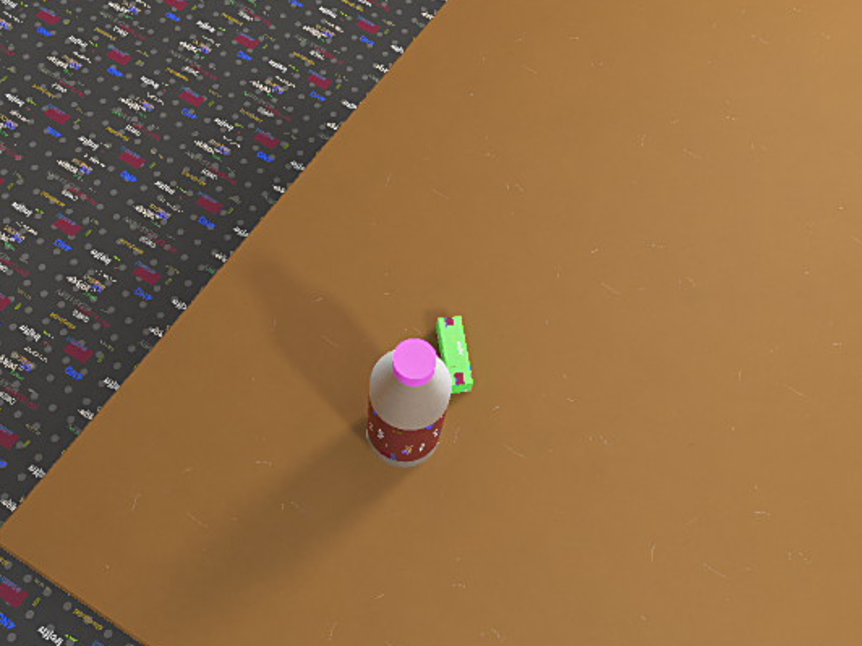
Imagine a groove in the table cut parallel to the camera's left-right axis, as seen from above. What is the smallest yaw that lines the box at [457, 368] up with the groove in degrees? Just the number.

81

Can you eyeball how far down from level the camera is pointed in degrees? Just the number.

64

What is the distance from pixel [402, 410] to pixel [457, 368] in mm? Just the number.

130

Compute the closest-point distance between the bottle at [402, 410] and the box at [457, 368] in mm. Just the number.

21

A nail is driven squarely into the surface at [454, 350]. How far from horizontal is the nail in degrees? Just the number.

90

